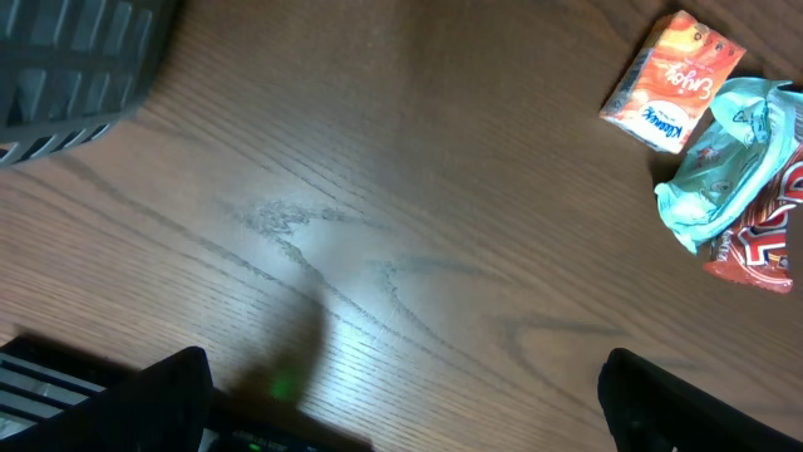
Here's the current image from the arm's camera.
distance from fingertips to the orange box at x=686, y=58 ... 10.8 inches
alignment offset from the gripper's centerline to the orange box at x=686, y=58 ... right 7.0 inches / up 2.2 inches
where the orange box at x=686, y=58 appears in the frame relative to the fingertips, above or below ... above
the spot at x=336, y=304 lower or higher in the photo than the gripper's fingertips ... higher
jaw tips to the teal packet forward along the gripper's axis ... 7.6 inches
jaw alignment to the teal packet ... right 8.9 inches / up 0.1 inches
